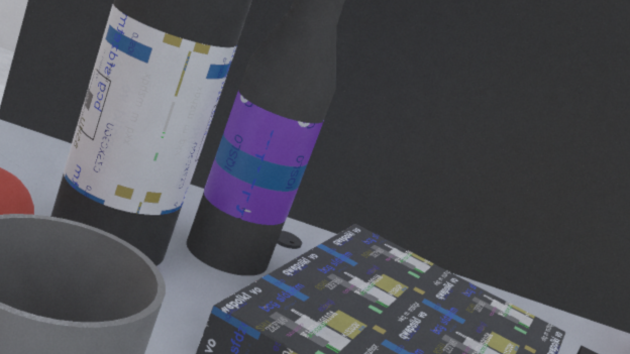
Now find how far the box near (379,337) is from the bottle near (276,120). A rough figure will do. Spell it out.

Fifteen centimetres.

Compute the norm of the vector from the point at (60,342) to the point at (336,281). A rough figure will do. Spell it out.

Twenty-seven centimetres.

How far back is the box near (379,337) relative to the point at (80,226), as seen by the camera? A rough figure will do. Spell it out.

Thirteen centimetres.

